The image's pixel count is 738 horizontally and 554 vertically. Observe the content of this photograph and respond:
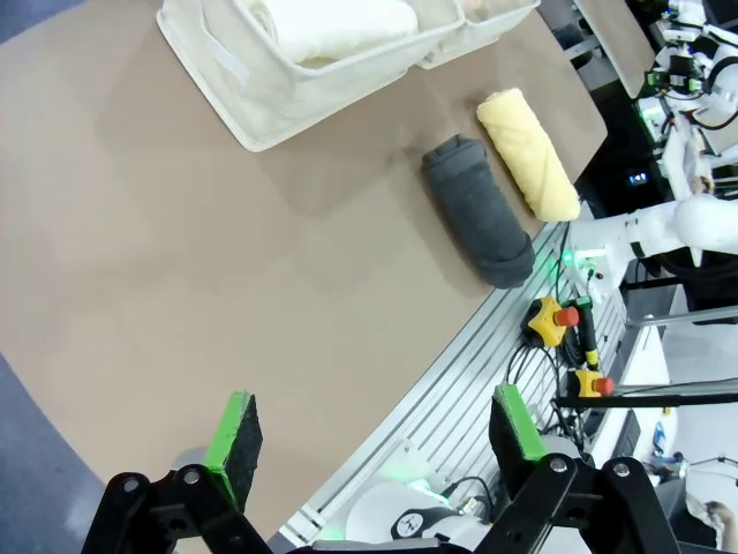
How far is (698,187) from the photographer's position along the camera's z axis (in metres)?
1.895

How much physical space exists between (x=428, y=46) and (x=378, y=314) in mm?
313

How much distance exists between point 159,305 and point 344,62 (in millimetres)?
266

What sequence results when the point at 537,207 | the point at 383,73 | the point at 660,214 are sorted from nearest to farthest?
the point at 383,73 → the point at 537,207 → the point at 660,214

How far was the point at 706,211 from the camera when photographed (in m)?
0.635

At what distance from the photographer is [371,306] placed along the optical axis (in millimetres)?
461

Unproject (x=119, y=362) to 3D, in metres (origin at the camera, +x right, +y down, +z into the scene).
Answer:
(-0.216, 0.069, 0.318)

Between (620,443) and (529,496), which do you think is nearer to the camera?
(529,496)

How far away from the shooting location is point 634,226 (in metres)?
0.806

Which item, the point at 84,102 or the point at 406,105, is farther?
the point at 406,105

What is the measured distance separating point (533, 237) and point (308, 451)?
0.477 metres

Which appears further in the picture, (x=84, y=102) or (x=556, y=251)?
(x=556, y=251)

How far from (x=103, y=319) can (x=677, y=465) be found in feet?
4.572

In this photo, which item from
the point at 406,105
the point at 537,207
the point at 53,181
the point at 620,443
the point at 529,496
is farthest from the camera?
the point at 620,443

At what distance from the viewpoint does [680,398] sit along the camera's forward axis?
1.781 ft

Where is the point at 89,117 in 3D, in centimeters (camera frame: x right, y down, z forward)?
(-26.9, -16.1, 32.1)

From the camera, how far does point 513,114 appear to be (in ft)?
1.843

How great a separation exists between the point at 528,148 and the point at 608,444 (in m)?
0.780

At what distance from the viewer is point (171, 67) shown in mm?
369

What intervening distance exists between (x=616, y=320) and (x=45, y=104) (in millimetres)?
1314

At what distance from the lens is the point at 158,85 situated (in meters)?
0.360

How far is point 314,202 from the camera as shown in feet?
1.445

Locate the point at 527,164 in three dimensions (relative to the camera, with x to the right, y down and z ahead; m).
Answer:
(0.244, -0.181, 0.588)
